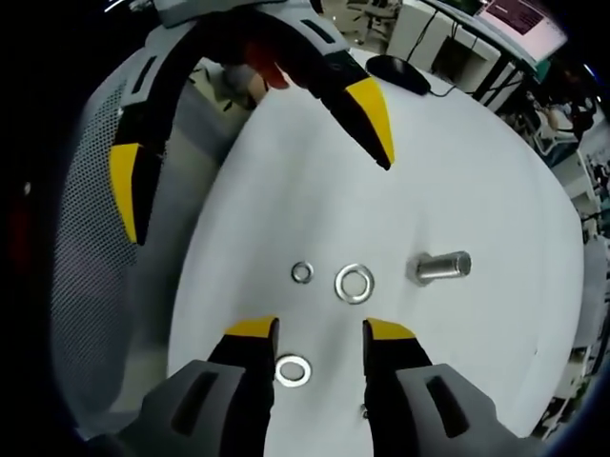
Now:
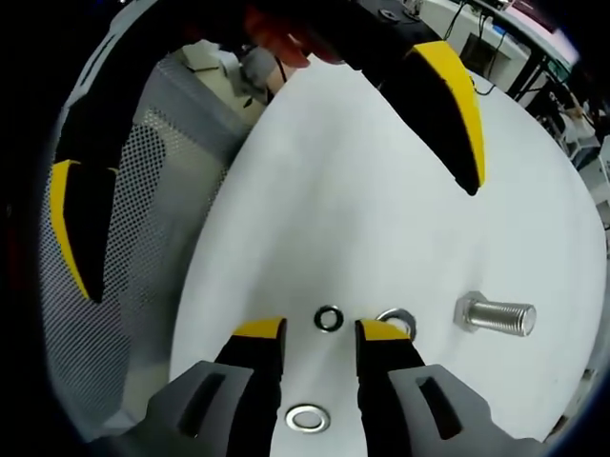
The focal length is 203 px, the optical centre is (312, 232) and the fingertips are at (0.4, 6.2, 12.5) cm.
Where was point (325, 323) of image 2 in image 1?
[299, 275]
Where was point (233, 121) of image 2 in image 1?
[222, 123]
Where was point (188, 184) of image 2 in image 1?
[184, 175]
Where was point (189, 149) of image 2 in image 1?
[185, 145]
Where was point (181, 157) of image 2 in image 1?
[179, 152]
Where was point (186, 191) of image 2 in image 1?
[184, 183]
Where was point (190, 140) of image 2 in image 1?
[186, 137]
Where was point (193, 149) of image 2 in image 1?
[189, 146]
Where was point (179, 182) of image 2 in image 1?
[179, 174]
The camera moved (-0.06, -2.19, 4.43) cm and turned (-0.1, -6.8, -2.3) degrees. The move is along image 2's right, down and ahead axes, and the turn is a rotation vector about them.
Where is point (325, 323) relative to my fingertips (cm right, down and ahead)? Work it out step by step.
Same point in image 1: (299, 275)
Lens distortion: too large to triangulate
Depth by eye ≈ 12.4 cm
Right of the camera ≈ 0.8 cm
Down from the camera ≈ 6.0 cm
Offset = (right, down, depth) - fingertips = (0.8, 6.0, 12.4) - (0.4, 6.2, 12.5) = (0.4, -0.2, -0.1) cm
Between the fingers? yes
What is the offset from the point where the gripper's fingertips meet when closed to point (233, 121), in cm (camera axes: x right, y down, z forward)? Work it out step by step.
Same point in image 1: (222, 123)
Lens distortion: too large to triangulate
Depth by eye ≈ 14.9 cm
Right of the camera ≈ -6.9 cm
Down from the camera ≈ -9.8 cm
Offset = (right, down, depth) - fingertips = (-6.9, -9.8, 14.9) - (0.4, 6.2, 12.5) = (-7.3, -16.0, 2.4) cm
Between the fingers? no
